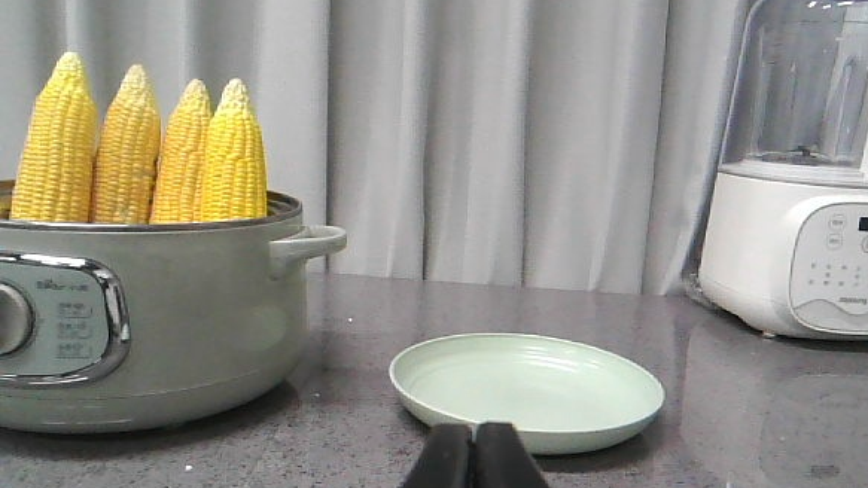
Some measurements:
The gripper needs to line up with the pot; what side-to-side move does that take in meters?
=> 0.187 meters left
Is the gripper going to be short of the pot even after moving 0.38 meters in the direction it points?
=> no
Estimate the distance between the fingertips and the white plate. Give it in meters.
=> ~0.449 meters
